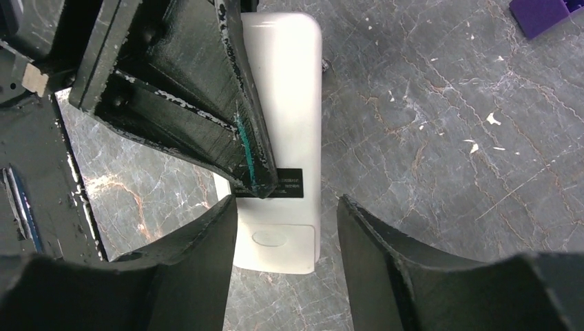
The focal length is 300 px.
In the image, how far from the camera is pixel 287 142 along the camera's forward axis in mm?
132

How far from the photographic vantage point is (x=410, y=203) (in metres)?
0.234

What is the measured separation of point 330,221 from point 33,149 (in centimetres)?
28.9

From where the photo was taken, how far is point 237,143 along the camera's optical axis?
12.6cm

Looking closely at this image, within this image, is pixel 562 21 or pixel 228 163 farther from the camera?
pixel 562 21

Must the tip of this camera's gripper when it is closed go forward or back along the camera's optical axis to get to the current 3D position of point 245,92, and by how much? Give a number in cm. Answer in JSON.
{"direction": "back", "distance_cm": 3.7}

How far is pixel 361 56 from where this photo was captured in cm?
23.9

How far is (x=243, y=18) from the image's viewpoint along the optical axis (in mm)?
111

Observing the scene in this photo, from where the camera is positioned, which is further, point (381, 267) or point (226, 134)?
point (226, 134)

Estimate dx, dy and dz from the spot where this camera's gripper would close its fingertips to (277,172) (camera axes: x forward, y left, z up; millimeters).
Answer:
(-9, 4, 14)

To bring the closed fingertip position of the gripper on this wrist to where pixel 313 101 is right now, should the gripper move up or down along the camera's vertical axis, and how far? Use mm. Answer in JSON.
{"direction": "up", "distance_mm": 44}

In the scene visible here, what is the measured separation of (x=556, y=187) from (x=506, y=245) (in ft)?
0.182

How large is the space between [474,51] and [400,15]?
6.3cm

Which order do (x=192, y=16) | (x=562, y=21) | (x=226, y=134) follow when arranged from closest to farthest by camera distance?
(x=192, y=16) → (x=226, y=134) → (x=562, y=21)

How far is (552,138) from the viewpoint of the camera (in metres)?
0.218

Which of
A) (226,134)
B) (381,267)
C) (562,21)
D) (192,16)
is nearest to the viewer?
(381,267)

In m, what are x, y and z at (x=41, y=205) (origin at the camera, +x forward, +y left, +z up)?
(0.283, 0.239, -0.038)

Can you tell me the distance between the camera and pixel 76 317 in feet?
0.139

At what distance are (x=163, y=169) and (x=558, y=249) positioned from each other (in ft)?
1.051

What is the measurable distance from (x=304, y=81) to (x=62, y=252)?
29.8 centimetres

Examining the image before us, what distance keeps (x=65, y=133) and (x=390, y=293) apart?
325mm

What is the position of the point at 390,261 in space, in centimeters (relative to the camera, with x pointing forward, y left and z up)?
(7.2, -2.4, -2.3)

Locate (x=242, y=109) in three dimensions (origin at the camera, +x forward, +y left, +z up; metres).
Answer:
(0.117, 0.019, 0.022)

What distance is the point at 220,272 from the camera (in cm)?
10.9

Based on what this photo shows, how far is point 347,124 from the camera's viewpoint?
0.241 metres

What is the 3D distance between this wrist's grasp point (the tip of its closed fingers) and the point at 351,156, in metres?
0.107

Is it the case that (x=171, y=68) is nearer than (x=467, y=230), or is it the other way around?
(x=171, y=68)
